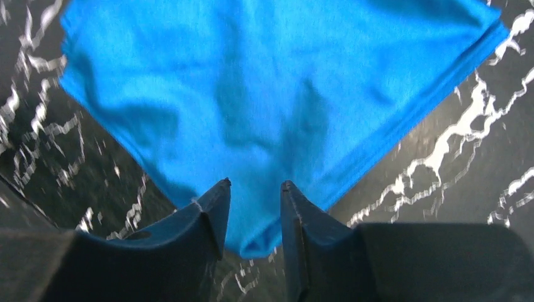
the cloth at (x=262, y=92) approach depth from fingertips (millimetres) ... 82
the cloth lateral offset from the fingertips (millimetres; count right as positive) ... 5
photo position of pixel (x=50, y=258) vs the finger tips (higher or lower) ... lower
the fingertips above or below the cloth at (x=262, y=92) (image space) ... below
